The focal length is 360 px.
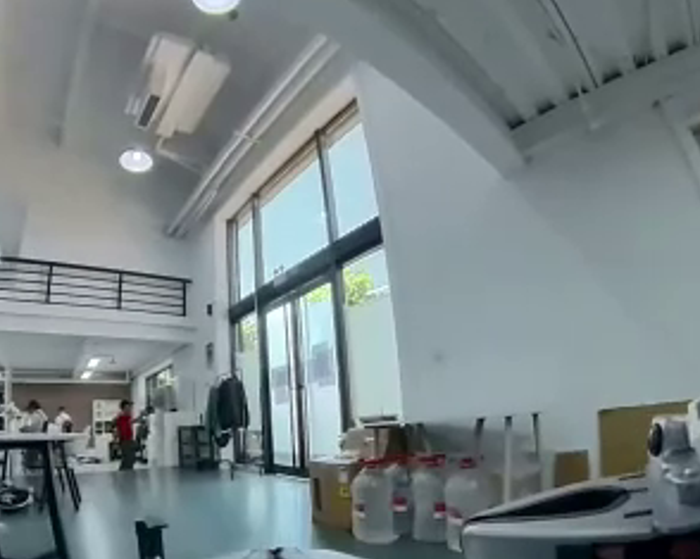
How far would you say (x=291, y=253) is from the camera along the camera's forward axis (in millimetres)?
4844

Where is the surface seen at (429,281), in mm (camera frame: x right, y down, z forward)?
(626, 10, 2920)

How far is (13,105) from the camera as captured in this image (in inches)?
170.19

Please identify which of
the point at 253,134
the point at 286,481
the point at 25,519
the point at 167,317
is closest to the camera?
the point at 25,519

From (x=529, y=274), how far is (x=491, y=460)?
120.9 centimetres

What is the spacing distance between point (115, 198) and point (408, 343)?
6100 mm

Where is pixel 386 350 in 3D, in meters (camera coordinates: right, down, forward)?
(0.371, 0.683, 3.516)

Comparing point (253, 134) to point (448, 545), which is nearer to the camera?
point (448, 545)

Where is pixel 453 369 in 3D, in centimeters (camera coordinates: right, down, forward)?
(77.5, 63.7, 262.2)

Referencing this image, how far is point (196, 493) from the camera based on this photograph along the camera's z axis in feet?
10.221

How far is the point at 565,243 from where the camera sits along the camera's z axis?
89.03 inches

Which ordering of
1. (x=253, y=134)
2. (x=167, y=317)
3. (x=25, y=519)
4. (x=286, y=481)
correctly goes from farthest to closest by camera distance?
(x=167, y=317), (x=253, y=134), (x=286, y=481), (x=25, y=519)

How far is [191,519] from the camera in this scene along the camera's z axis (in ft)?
7.243

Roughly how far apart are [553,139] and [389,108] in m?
1.609

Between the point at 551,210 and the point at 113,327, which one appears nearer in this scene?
the point at 551,210

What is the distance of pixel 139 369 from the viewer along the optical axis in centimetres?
601.0

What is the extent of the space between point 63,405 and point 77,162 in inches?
187.69

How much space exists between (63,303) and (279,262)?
11.881 feet

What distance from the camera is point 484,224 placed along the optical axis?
267.6 cm

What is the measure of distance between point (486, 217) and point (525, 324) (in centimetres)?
81.0

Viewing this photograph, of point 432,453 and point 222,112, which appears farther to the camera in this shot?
point 222,112

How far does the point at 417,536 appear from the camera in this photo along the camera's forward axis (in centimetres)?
187.2

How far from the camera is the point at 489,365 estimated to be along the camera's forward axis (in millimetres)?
2451
